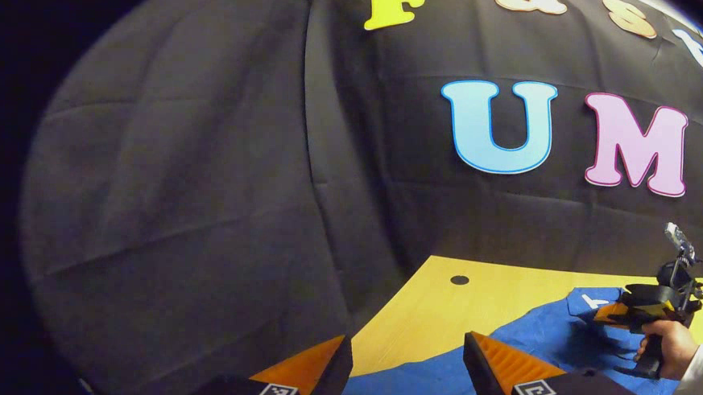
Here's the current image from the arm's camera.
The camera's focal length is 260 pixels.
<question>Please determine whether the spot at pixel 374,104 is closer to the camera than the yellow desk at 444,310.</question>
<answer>nope</answer>
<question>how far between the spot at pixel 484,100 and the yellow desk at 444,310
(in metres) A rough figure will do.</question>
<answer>0.64 m</answer>
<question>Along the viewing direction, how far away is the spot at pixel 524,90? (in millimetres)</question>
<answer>527 mm</answer>
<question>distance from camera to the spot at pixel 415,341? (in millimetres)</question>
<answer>419 mm</answer>
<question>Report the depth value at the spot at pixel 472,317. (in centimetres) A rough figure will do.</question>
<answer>46 cm</answer>
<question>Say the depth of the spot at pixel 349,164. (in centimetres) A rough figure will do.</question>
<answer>87 cm</answer>
